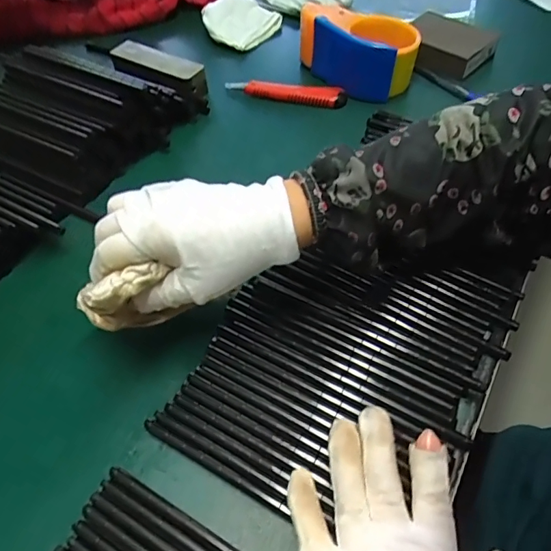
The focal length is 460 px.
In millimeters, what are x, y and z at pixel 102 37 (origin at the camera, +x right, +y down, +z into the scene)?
(-237, -325, 639)

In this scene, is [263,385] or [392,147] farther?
[263,385]

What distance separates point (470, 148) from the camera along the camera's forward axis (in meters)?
0.259

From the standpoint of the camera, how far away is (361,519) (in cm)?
23.5

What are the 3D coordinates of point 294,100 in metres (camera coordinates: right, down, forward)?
(0.022, -0.194, 0.513)

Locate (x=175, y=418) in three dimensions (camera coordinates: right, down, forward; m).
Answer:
(-0.065, 0.093, 0.295)

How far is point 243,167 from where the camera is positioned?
0.507 m

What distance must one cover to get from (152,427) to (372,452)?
0.140 meters

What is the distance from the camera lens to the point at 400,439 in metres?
0.276

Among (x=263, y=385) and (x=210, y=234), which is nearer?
(x=210, y=234)

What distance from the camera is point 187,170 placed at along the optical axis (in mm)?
499

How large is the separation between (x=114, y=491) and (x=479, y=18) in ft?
2.305

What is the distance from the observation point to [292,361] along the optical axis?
0.313m

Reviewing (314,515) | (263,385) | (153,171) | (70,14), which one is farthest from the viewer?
(70,14)

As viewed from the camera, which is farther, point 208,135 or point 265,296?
point 208,135

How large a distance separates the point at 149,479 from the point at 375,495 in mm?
137

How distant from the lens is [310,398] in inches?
11.68

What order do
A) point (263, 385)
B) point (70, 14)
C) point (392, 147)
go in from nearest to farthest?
point (392, 147)
point (263, 385)
point (70, 14)

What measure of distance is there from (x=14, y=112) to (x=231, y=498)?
0.431m

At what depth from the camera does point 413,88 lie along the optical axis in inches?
20.80

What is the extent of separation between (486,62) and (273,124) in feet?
0.878

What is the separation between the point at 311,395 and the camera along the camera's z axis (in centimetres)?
29.8

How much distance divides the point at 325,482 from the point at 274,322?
11.5cm
